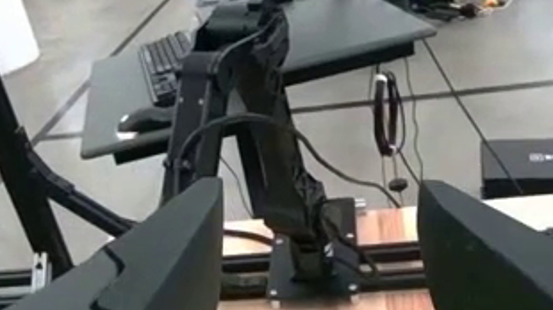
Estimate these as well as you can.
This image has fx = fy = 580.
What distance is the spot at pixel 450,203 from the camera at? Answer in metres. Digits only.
0.09
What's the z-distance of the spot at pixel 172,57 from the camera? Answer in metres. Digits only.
1.45
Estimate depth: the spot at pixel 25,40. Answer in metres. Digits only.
4.27
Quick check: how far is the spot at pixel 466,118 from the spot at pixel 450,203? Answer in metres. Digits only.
2.91
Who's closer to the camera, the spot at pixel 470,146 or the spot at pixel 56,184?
spot at pixel 56,184
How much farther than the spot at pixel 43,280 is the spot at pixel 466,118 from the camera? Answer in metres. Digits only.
2.05
